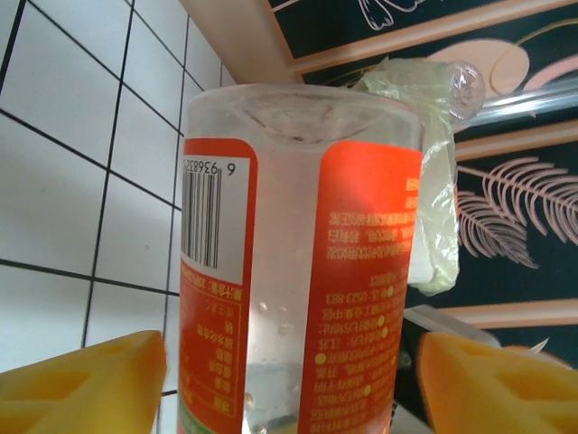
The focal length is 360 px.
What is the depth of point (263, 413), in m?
0.076
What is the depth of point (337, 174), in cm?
7.0
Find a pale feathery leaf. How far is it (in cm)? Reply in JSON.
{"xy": [520, 185], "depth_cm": 72.5}
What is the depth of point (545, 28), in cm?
58.9
